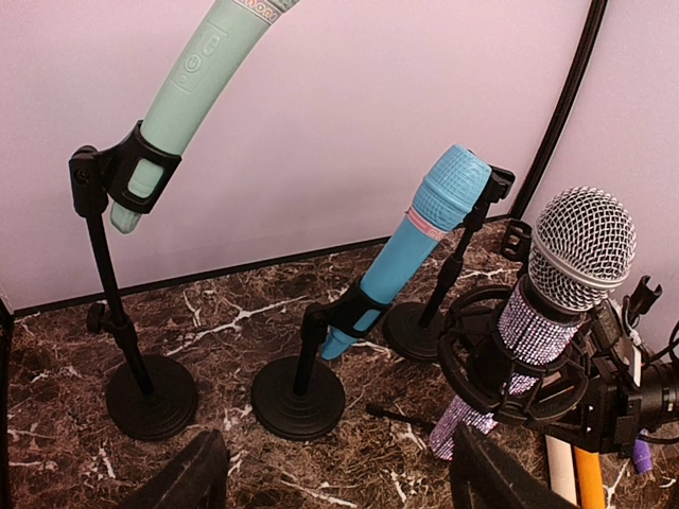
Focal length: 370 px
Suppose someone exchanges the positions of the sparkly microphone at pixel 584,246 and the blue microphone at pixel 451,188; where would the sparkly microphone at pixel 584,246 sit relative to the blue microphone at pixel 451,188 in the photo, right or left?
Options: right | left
left
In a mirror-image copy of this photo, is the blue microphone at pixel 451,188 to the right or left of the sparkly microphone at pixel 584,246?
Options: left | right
right
